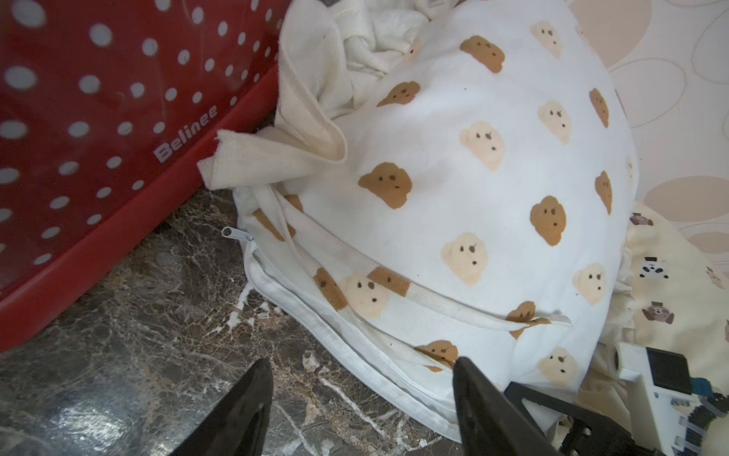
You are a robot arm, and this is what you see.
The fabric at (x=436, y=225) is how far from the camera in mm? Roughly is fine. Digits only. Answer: 170
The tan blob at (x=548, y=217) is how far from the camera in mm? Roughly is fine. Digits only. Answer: 197
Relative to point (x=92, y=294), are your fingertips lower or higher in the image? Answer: lower
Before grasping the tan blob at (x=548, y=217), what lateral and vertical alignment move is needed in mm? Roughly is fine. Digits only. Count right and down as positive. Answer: 144, -5
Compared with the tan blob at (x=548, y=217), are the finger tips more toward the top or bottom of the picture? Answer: bottom
